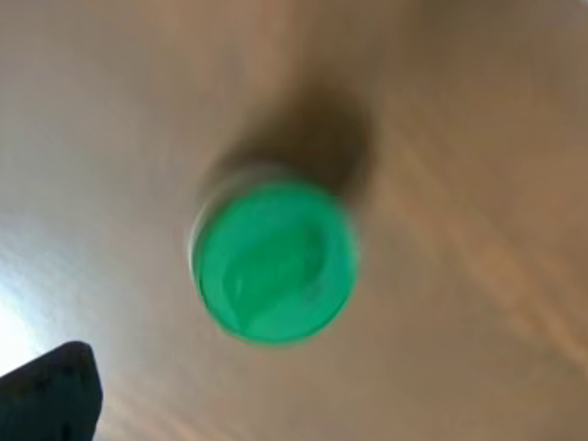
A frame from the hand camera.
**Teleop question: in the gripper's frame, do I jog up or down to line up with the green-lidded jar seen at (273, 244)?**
down

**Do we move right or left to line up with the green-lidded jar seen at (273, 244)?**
left

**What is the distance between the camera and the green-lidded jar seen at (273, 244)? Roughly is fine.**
9 inches

